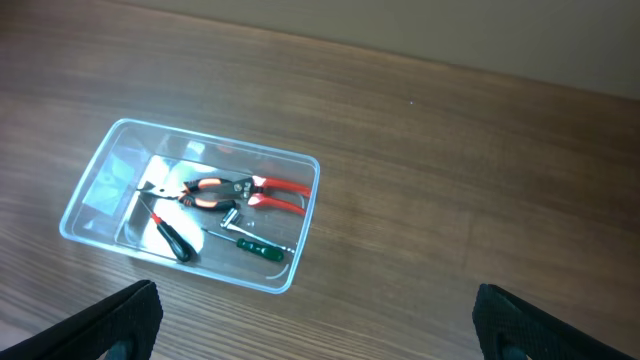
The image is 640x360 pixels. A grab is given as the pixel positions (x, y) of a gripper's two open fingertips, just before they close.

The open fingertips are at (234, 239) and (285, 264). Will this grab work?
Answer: No

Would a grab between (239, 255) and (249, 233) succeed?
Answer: Yes

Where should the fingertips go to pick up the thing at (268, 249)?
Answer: [[255, 262], [265, 237]]

